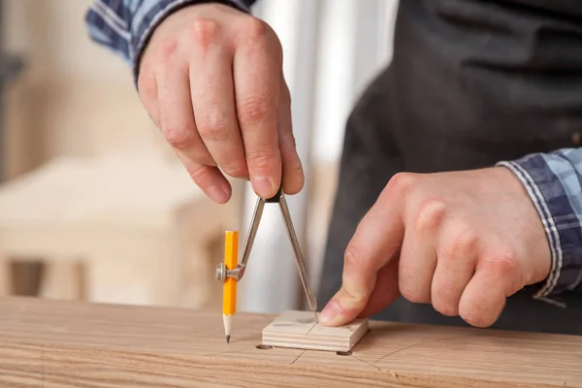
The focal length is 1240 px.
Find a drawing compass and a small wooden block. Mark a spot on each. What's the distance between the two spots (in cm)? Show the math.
Drawing compass: pixel (250, 241), depth: about 68.1 cm
Small wooden block: pixel (311, 333), depth: about 66.6 cm
Offset across the image: about 5.9 cm
Depth offset = 68.1 - 66.6 = 1.5 cm
Total distance = sqrt(offset across the image^2 + depth offset^2) = sqrt(5.9^2 + 1.5^2) = 6.1 cm
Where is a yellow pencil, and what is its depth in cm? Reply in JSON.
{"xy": [230, 280], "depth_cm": 67.7}
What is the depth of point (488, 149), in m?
0.873
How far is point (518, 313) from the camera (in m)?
0.855
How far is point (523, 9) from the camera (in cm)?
83.7
